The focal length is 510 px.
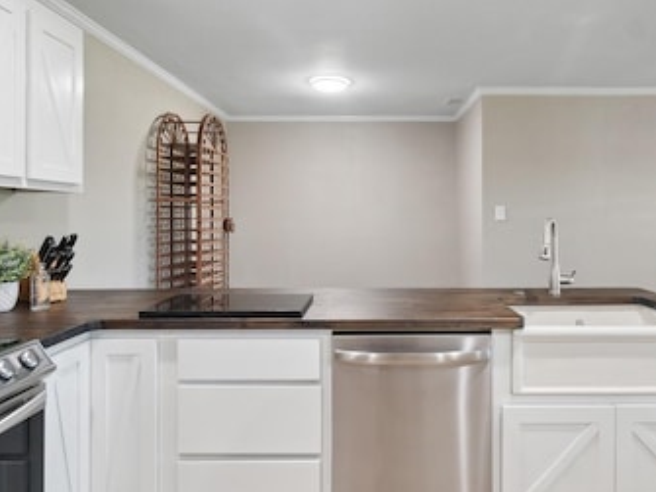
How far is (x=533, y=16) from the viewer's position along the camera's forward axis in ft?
8.64

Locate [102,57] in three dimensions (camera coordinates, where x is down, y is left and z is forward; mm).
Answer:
(-1148, 1305, 3402)

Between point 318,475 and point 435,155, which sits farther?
point 435,155

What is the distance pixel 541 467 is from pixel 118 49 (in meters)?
3.41

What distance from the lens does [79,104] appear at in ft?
8.51

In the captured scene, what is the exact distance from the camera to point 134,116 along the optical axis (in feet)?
12.4

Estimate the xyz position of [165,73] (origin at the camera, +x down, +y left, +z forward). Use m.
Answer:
(-1.32, 1.18, 4.18)

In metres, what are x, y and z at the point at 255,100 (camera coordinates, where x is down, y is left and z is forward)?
(-1.39, 0.63, 5.07)

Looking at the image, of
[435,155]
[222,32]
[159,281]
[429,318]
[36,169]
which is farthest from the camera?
[435,155]

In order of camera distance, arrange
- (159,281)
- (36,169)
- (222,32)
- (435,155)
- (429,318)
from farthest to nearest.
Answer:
(435,155) > (159,281) > (222,32) > (36,169) > (429,318)

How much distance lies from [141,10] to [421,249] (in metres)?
3.58

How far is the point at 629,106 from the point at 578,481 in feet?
11.3

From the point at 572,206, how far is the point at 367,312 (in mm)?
2852

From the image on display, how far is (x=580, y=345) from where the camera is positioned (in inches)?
69.4

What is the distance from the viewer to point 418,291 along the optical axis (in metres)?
2.60

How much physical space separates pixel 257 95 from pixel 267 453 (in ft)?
11.6

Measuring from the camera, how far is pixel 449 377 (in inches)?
73.1

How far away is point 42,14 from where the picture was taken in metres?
2.32

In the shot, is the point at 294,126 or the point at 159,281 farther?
the point at 294,126

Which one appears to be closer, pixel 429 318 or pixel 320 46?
pixel 429 318

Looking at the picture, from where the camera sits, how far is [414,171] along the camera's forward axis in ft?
18.2

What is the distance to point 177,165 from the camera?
173 inches

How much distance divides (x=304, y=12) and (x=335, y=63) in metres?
0.93
